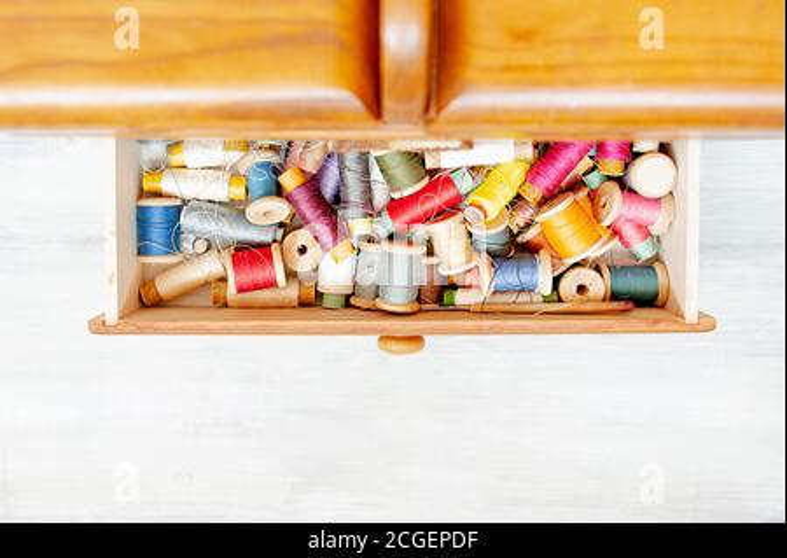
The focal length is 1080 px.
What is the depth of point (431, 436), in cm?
73.5
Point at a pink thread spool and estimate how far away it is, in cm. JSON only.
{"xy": [633, 209], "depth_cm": 62.3}
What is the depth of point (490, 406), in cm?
73.5
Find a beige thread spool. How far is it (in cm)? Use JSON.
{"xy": [184, 279], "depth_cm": 63.4}
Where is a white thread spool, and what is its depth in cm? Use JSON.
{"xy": [196, 184], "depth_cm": 63.6}
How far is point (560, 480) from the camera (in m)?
0.740
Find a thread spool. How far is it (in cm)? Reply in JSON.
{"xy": [481, 154], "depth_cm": 60.4}
